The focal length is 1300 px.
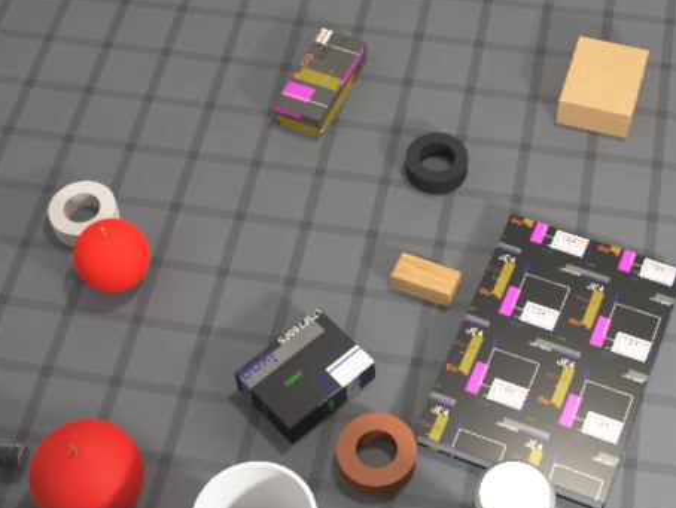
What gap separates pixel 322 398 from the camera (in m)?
1.005

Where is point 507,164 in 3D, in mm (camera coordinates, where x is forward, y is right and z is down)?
(1158, 151, -80)

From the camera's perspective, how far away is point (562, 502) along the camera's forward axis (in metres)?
0.976

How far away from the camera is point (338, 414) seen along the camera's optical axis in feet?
3.370

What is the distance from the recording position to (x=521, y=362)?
3.359ft

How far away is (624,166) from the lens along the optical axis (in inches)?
45.31

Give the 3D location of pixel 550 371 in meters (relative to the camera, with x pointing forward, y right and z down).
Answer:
(1.018, 0.167, 0.093)

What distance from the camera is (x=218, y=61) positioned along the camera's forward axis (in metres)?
1.245

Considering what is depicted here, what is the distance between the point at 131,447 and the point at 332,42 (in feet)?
1.476

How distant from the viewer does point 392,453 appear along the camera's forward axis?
3.300 feet

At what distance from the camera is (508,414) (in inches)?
39.32

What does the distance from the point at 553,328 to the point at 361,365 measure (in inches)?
6.24

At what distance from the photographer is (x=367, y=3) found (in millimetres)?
1279

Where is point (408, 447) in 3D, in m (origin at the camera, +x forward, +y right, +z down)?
(0.987, 0.054, 0.147)

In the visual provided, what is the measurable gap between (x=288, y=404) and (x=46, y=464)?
0.610 feet
